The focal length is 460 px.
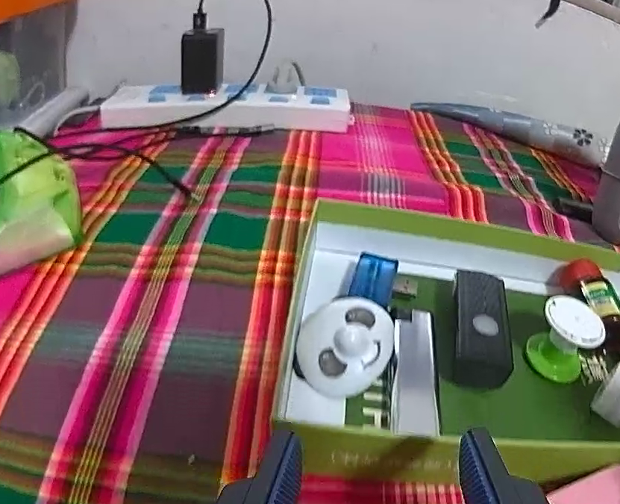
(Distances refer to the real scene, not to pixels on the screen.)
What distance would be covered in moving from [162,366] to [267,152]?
0.234 meters

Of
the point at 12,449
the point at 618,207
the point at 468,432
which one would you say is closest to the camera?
the point at 468,432

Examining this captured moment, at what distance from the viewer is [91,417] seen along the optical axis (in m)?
0.174

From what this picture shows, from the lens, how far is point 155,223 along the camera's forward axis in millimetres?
293

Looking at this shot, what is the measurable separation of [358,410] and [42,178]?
0.799 ft

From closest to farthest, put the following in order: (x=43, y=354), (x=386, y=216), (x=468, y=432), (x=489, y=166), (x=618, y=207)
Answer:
(x=468, y=432) → (x=43, y=354) → (x=386, y=216) → (x=618, y=207) → (x=489, y=166)

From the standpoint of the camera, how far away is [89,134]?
42.9cm

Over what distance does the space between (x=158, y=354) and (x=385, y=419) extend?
10.9 centimetres

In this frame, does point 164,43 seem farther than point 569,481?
Yes

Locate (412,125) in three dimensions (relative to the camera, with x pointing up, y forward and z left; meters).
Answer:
(0.144, 0.493, -0.110)

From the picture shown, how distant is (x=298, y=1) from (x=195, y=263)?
473 millimetres

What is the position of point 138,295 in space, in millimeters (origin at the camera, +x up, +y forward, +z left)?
(-21, 239, 94)

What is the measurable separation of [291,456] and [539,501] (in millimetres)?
59

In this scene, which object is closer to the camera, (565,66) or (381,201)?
(381,201)

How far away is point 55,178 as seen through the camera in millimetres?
282

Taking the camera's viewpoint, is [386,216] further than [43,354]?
Yes

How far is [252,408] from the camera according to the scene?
0.606 feet

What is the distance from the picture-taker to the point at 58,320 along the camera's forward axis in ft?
0.722

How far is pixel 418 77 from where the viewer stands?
2.067 feet

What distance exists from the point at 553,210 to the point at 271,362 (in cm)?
29.6

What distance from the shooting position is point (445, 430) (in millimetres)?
177

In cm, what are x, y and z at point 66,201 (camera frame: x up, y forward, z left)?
(3.7, 26.2, 15.4)

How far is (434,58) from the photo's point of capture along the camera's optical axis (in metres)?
0.614
